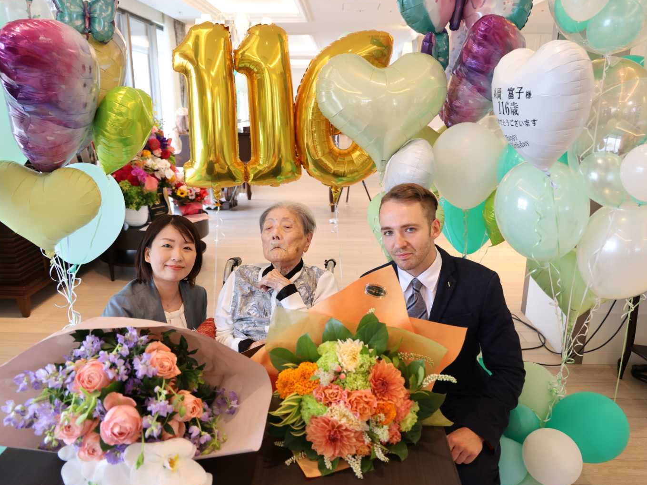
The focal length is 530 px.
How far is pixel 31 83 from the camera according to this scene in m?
1.22

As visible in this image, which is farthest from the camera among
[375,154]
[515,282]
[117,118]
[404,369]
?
[515,282]

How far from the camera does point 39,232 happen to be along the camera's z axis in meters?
1.47

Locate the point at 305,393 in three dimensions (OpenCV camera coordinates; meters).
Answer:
(-0.03, 0.28, 0.99)

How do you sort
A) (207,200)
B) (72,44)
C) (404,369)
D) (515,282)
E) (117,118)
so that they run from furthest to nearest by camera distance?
(207,200) > (515,282) > (117,118) > (72,44) > (404,369)

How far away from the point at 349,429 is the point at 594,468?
174 cm

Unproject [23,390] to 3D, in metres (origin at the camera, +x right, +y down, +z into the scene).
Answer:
(-0.55, 0.27, 0.97)

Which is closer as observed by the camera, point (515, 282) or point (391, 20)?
point (515, 282)

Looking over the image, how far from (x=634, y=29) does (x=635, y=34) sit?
0.07 ft

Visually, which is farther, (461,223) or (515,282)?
(515,282)

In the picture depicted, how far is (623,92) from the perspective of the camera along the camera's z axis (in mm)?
1504

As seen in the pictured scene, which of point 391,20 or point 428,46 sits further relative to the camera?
point 391,20

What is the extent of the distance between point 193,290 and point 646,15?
160cm

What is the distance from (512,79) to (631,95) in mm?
364

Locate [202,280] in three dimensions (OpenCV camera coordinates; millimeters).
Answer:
(-1019, 320, 4488)

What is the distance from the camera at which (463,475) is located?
1493 millimetres

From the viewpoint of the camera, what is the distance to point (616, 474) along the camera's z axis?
2165mm

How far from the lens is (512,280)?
4.49 metres

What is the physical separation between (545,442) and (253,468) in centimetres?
117

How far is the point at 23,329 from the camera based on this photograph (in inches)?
137

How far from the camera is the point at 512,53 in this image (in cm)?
146

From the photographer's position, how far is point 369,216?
211 cm

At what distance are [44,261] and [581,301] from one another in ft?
11.9
